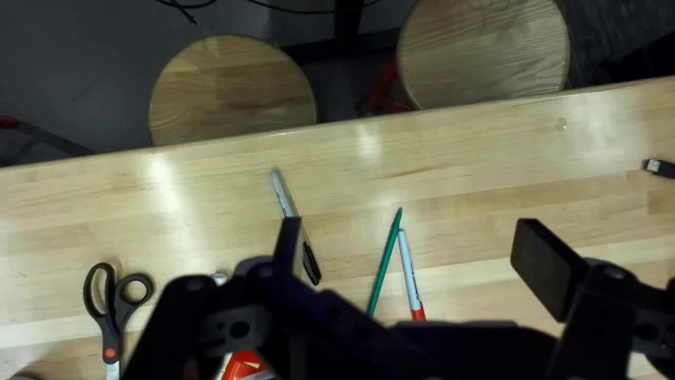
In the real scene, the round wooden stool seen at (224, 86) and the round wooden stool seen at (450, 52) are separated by 47.1 centimetres, point to point.
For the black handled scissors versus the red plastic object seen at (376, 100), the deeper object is the red plastic object.
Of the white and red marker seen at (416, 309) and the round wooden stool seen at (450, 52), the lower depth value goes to the white and red marker.
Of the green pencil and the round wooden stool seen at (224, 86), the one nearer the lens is the green pencil.
